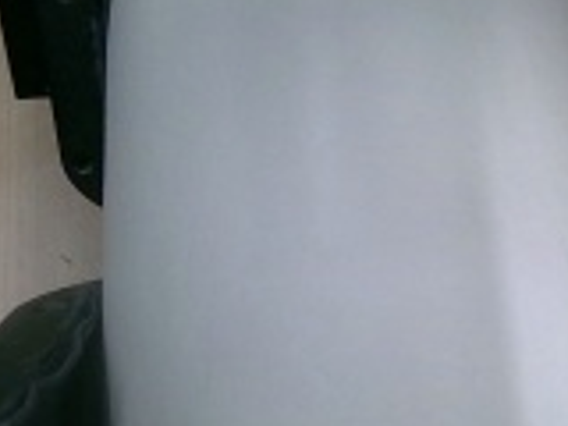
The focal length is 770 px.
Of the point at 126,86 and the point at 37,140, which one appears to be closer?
the point at 126,86

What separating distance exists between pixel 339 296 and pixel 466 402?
0.048 ft

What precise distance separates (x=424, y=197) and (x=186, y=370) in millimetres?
28

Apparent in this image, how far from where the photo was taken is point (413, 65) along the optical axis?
0.253 feet

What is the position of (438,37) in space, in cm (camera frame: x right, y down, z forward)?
(1.6, -1.7, 7.9)

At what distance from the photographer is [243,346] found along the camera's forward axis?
2.75 inches

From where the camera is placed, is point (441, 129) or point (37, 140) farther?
point (37, 140)

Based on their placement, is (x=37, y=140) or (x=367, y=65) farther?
(x=37, y=140)

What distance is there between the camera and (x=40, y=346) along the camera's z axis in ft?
0.26

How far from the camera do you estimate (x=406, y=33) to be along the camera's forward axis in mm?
78

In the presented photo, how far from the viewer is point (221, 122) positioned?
0.257 ft

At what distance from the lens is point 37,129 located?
20.4 centimetres

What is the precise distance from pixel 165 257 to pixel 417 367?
0.091 ft

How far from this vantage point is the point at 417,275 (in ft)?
0.23

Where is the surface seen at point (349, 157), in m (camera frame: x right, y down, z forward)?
(0.006, -0.005, 0.074)

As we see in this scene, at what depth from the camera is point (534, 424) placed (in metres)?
0.07

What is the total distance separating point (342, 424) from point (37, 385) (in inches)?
1.13

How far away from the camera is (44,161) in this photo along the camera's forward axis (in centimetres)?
20.0

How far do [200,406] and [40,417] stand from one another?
15 millimetres

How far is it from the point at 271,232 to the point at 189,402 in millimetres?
18

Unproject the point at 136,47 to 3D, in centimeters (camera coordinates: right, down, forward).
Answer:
(-1.6, -1.8, 8.9)
